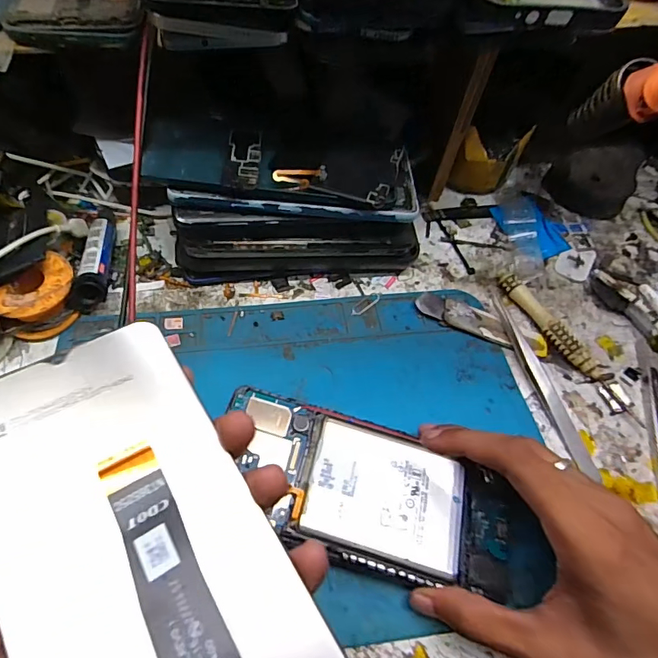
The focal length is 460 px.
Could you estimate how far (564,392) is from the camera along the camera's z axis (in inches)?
12.49

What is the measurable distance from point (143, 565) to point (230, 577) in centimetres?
2.4

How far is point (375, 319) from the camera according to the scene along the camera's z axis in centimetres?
32.9

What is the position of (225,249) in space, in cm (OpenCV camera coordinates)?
(-7.0, -5.4, 30.1)

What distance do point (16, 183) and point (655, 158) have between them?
565mm

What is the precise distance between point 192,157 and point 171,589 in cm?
24.1

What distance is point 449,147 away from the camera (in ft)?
1.177

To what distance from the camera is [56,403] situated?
0.479 feet

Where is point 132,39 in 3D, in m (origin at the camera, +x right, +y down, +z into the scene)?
(-0.111, -0.164, 0.242)

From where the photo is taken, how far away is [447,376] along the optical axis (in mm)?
313

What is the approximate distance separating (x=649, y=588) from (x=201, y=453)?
178 millimetres

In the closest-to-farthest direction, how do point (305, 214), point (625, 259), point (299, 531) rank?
point (299, 531) → point (305, 214) → point (625, 259)

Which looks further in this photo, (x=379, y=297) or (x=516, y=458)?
(x=379, y=297)

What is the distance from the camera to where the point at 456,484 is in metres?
0.260

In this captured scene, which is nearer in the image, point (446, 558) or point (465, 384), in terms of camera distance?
point (446, 558)

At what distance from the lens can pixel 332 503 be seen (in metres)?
0.246

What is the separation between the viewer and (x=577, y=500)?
20.7 centimetres

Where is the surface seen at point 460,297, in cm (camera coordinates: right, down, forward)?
(9.5, -2.5, 34.8)

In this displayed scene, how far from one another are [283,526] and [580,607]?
0.423 ft

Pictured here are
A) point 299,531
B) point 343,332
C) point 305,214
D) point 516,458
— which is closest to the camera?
point 516,458

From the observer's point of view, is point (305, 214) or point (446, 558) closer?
point (446, 558)

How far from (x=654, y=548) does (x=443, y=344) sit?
0.501 ft

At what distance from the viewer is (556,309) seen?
353 millimetres
